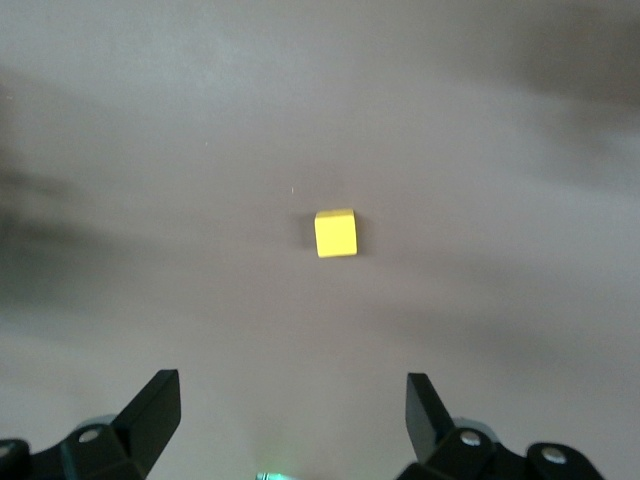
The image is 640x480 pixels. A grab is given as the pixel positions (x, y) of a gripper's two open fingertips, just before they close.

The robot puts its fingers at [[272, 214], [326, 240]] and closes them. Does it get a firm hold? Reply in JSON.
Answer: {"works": false, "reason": "finger_hits_object"}

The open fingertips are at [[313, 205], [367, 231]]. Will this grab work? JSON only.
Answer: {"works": true}

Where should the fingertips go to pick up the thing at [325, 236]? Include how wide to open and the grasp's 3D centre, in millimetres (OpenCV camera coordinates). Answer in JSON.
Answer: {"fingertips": [[311, 233], [363, 228]], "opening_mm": 69, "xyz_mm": [19, -14, 507]}

